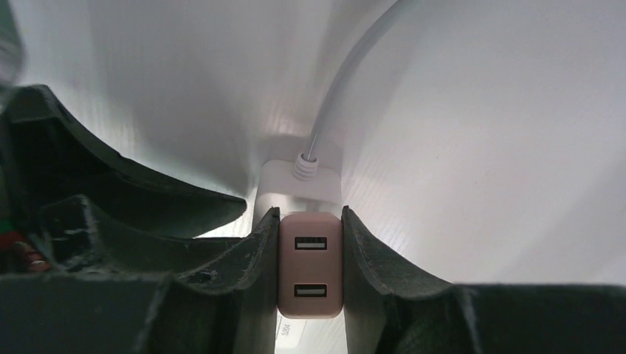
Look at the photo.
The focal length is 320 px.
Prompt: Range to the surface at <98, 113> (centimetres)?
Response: 17.3 centimetres

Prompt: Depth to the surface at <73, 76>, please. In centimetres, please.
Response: 16.1 centimetres

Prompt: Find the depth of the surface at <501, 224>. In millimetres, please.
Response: 222 millimetres

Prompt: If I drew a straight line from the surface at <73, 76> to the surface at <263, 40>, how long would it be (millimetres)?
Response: 101 millimetres

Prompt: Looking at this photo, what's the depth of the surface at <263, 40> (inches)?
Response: 6.0 inches

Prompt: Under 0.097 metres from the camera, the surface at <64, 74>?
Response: No

